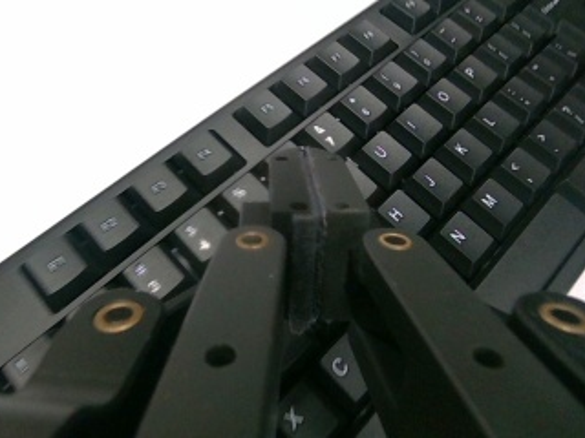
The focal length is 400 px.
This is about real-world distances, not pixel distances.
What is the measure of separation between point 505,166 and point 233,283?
0.119 meters

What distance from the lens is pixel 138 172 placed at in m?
0.129

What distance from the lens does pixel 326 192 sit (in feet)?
0.267

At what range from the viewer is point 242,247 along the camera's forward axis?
0.072 meters

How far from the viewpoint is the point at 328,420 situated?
104 mm

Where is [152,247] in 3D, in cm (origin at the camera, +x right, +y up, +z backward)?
(-4.2, -0.9, -11.8)

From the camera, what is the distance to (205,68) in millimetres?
176

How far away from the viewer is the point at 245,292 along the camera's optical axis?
2.41 inches

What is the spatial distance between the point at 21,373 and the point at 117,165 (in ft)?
0.261

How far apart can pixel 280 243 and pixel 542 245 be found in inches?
4.07

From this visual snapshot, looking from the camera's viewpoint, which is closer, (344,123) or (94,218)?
(94,218)

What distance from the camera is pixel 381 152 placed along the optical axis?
0.455 feet

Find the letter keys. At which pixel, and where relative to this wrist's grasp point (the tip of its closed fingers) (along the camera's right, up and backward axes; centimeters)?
[463, 148], offset (6.1, 2.0, -3.5)

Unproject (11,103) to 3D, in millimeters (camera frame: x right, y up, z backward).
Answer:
(-116, 48, -158)

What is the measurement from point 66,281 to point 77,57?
0.375ft

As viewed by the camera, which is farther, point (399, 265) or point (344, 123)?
point (344, 123)

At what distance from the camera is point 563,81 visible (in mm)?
164

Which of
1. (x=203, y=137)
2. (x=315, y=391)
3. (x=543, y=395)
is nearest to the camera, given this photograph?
(x=543, y=395)
